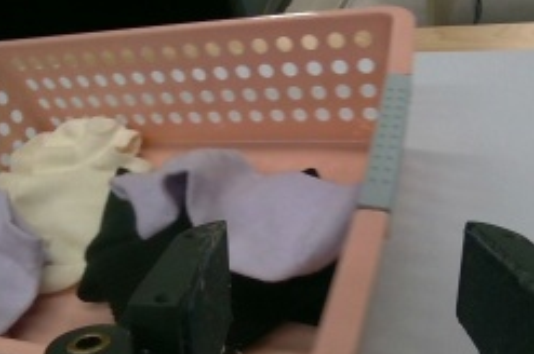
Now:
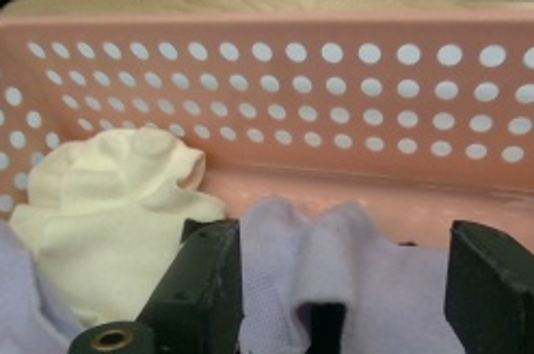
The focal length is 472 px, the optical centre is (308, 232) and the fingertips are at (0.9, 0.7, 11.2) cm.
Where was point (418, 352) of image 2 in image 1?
[252, 220]
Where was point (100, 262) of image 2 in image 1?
[58, 204]
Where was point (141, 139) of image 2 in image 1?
[93, 123]
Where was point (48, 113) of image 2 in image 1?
[27, 112]
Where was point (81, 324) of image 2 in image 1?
[42, 241]
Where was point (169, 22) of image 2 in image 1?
[109, 36]
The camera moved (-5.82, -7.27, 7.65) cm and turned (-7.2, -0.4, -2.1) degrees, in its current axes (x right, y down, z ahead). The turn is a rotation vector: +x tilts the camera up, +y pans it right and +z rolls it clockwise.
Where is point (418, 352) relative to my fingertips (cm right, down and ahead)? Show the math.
Same point in image 1: (252, 220)
Lens distortion: small
Corrected for the turn = (252, 220) rotated by (7.2, 0.4, 2.1) degrees = (256, 158)
Disparity in y = 158 - 352 = -194 px
Pixels from centre = 158 - 232 = -74 px
Depth = (focal length * move down - pixels from centre * move ahead) / disparity = (472 * (-7.27) - (-74) * 7.65) / (-194) = (-3431.44 - (-566.1)) / (-194) = -2865.34 / (-194) = 14.8 cm
Right of the camera = (x - centre x) * depth / focal length = (418 - 308) * 14.8 / 472 = 3.4 cm
Down from the camera = (y - centre y) * depth / focal length = (352 - 232) * 14.8 / 472 = 3.8 cm
Offset = (right, down, depth) - fingertips = (3.4, 3.8, 14.8) - (0.9, 0.7, 11.2) = (2.5, 3.1, 3.6) cm
Between the fingers? no
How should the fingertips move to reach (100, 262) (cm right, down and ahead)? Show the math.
Same point in image 1: (58, 204)
Lens distortion: small
Corrected for the turn = (58, 204) rotated by (7.2, 0.4, 2.1) degrees = (60, 135)
Disparity in y = 135 - 262 = -127 px
Pixels from centre = 135 - 232 = -97 px
Depth = (focal length * move down - pixels from centre * move ahead) / disparity = (472 * (-7.27) - (-97) * 7.65) / (-127) = (-3431.44 - (-742.05)) / (-127) = -2689.39 / (-127) = 21.2 cm
Right of the camera = (x - centre x) * depth / focal length = (100 - 308) * 21.2 / 472 = -9.3 cm
Down from the camera = (y - centre y) * depth / focal length = (262 - 232) * 21.2 / 472 = 1.3 cm
Offset = (right, down, depth) - fingertips = (-9.3, 1.3, 21.2) - (0.9, 0.7, 11.2) = (-10.2, 0.6, 10.0) cm
Between the fingers? no
